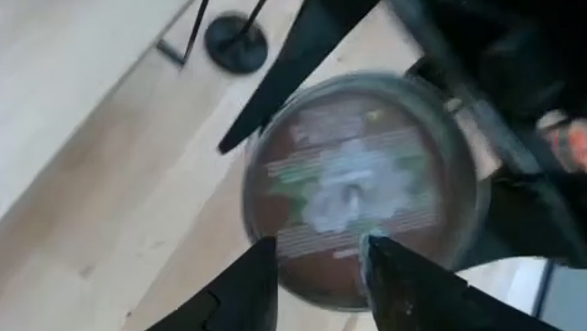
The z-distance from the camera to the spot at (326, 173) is 12.6 cm.
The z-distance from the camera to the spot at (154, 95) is 39.0 cm.
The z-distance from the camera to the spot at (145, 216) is 36.1 cm.
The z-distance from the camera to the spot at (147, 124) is 38.0 cm.
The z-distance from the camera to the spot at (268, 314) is 8.3 cm.
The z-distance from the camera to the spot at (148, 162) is 37.2 cm.
